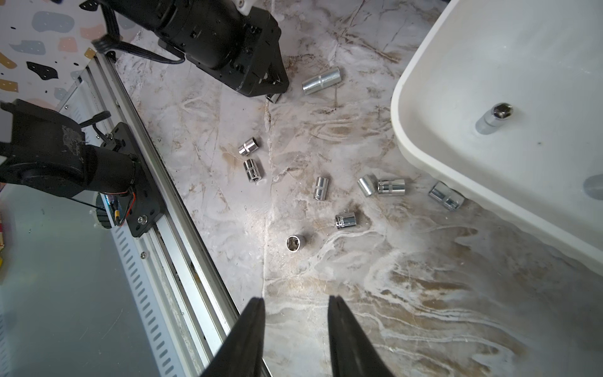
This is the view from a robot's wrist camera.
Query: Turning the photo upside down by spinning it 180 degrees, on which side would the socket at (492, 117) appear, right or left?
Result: Left.
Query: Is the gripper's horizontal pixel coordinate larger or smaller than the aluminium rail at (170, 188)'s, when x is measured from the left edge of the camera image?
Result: Larger.
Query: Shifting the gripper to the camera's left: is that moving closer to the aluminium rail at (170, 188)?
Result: Yes.
